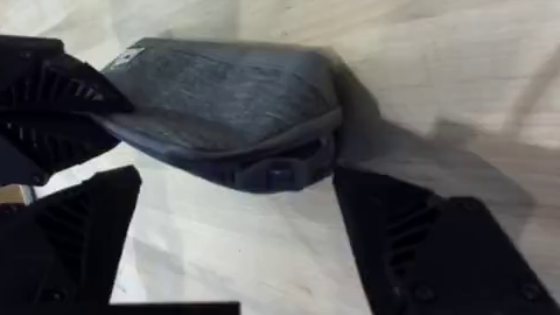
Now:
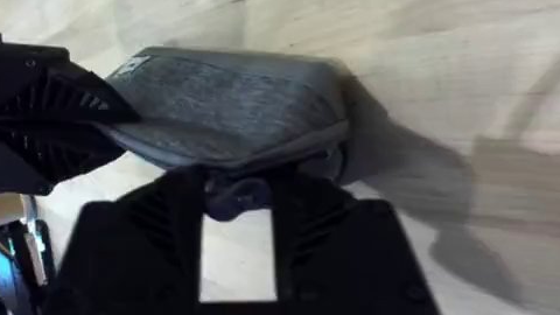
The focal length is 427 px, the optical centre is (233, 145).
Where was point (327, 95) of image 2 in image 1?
[318, 84]
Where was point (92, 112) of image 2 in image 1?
[87, 103]
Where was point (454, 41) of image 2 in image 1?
[443, 27]
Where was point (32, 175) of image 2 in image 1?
[27, 166]
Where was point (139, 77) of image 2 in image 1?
[134, 69]
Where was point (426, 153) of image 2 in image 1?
[416, 139]
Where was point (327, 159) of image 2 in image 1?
[321, 148]
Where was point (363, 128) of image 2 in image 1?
[355, 116]
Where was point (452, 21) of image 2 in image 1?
[441, 7]
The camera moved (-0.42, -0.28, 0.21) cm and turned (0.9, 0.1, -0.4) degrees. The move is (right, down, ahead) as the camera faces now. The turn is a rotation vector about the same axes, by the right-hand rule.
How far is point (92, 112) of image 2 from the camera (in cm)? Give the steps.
Same point in image 1: (87, 103)
Lens distortion: small
With the camera's turn undone = (87, 103) rotated by (-0.9, -0.1, 0.4) degrees = (87, 109)
Parallax in x = 87 - 92 = -5 px, too small to triangulate
Depth by eye ≈ 25.3 cm
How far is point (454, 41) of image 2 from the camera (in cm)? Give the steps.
Same point in image 1: (443, 27)
Lens distortion: small
With the camera's turn undone = (443, 27) rotated by (-0.9, -0.1, 0.4) degrees = (442, 36)
Parallax in x = 442 - 454 = -12 px
Pixels from centre = 442 - 233 = 209 px
Depth = (focal length × move right - pixels from centre × move ahead) / parallax = (427 × (-0.42) - 209 × 0.21) / (-12) = (-179.34 - 43.89) / (-12) = -223.23 / (-12) = 18.6 cm
